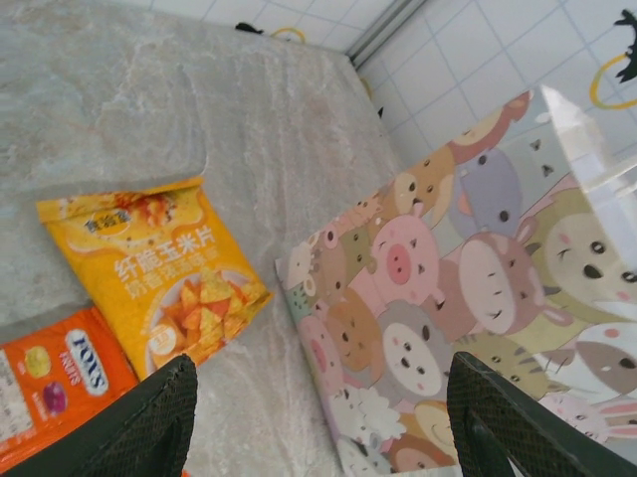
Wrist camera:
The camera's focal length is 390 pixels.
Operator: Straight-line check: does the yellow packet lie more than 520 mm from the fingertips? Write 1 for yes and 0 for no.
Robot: 0
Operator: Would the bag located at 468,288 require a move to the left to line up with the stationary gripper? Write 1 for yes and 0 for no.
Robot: 1
